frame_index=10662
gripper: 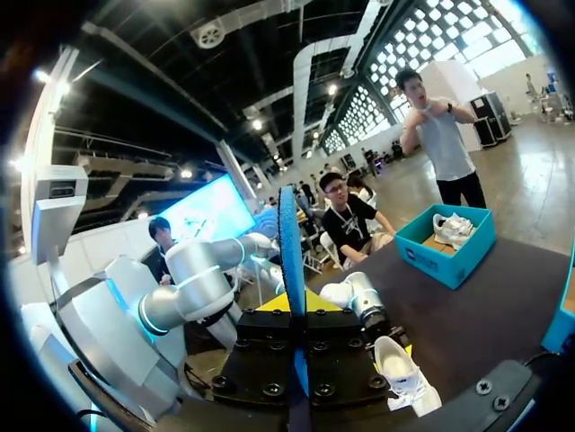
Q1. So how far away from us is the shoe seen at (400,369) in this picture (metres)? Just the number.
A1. 0.28

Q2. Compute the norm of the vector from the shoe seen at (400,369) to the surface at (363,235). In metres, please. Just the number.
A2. 1.38

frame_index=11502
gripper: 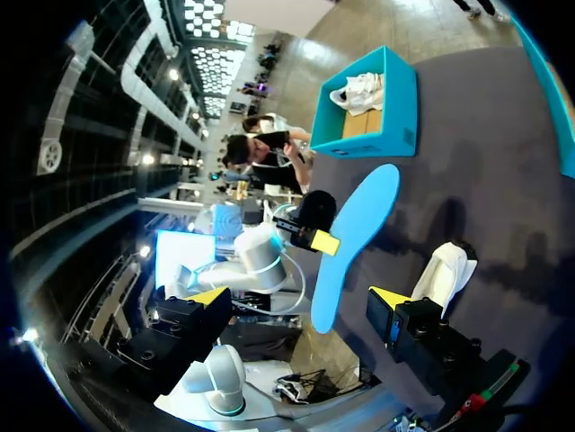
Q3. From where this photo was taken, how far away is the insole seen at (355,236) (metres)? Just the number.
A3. 0.22

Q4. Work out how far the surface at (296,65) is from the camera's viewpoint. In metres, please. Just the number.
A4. 3.78

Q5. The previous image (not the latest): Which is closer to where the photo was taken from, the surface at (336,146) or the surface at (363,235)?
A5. surface at (363,235)

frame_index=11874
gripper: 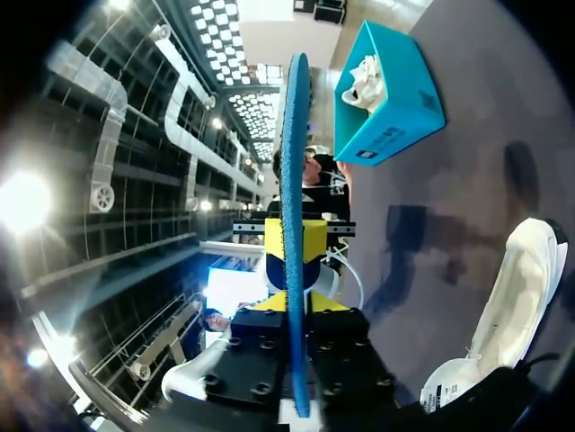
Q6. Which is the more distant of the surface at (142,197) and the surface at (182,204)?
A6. surface at (182,204)

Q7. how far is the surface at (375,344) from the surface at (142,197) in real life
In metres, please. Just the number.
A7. 5.82

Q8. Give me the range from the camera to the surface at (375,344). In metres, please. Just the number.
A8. 0.47

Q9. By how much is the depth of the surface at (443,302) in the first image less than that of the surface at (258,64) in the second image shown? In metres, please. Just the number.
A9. 4.88

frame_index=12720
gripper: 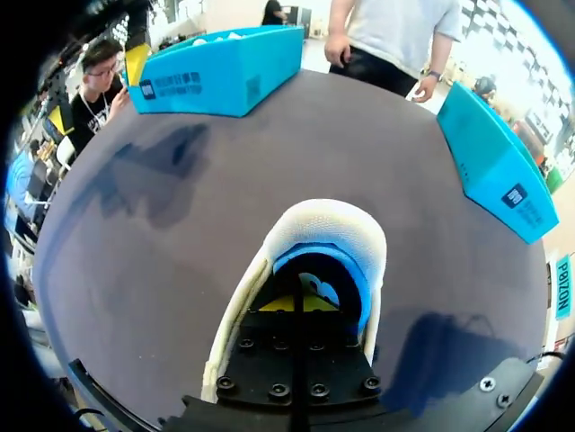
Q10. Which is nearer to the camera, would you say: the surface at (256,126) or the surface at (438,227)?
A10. surface at (438,227)

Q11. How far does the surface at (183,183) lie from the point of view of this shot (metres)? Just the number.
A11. 0.20

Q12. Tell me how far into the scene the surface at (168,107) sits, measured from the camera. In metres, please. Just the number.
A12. 0.27

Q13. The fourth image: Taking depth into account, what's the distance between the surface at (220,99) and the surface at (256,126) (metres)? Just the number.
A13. 0.09

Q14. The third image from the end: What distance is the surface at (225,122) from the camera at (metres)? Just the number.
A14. 6.01

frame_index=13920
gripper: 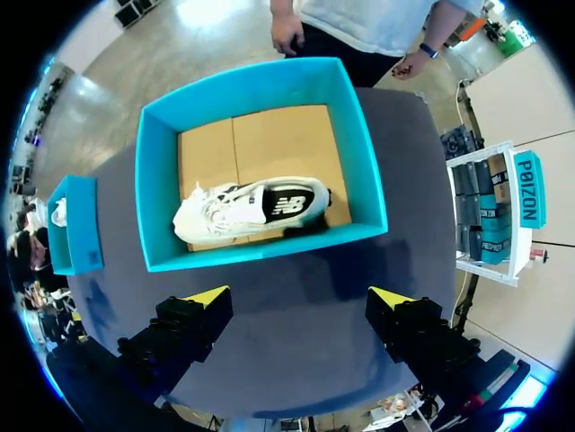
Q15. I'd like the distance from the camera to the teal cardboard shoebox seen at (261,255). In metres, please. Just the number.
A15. 0.23

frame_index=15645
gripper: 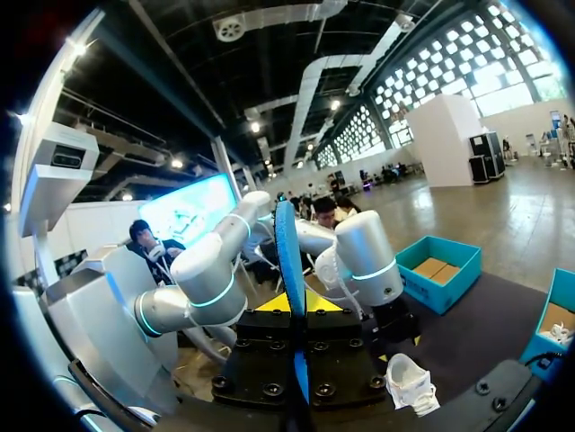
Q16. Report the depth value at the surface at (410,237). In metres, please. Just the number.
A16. 2.90

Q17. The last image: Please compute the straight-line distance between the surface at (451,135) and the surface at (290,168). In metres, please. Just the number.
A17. 6.31

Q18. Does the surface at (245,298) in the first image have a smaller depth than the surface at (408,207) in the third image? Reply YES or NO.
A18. NO

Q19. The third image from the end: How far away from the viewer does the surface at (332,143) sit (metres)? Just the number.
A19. 0.25

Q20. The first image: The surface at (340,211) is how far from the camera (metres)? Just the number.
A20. 1.57

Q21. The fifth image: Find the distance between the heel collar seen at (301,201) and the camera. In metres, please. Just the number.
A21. 0.32

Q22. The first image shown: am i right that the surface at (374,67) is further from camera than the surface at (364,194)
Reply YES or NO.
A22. YES

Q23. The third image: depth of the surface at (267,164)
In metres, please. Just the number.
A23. 7.32

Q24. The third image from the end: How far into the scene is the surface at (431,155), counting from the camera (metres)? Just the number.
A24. 0.28

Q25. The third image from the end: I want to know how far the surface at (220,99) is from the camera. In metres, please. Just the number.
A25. 0.25

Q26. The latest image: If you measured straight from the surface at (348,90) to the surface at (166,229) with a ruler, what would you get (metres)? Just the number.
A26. 7.56

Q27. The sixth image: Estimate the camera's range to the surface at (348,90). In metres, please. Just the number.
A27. 5.97

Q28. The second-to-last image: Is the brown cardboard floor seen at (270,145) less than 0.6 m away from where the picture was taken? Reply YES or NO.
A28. YES

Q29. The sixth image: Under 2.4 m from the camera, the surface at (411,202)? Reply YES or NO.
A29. NO

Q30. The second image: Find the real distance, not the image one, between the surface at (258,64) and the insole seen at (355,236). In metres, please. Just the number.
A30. 8.10

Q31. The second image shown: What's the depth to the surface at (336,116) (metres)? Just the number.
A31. 0.68

